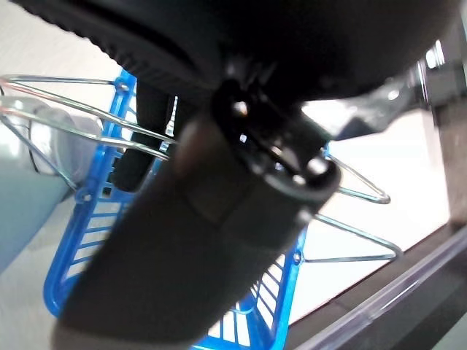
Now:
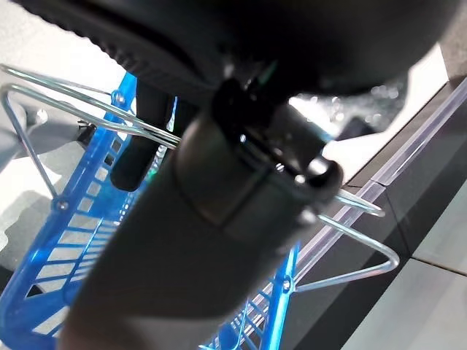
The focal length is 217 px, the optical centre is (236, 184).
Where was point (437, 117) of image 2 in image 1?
[428, 254]
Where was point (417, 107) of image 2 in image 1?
[412, 236]
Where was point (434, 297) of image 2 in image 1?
out of view
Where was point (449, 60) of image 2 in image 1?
[450, 203]
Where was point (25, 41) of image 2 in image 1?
[93, 87]
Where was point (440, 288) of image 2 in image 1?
out of view
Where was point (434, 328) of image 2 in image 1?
out of view
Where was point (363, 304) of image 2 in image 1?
out of view
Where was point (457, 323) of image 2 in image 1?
out of view
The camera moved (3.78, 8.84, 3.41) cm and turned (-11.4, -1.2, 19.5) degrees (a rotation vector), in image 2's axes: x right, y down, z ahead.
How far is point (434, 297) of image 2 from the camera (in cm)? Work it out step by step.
Match in image 1: out of view, so can't triangulate
Depth ≈ 58.7 cm
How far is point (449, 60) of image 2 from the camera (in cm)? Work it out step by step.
Match in image 1: (450, 203)
Lens distortion: too large to triangulate
Depth ≈ 91.8 cm
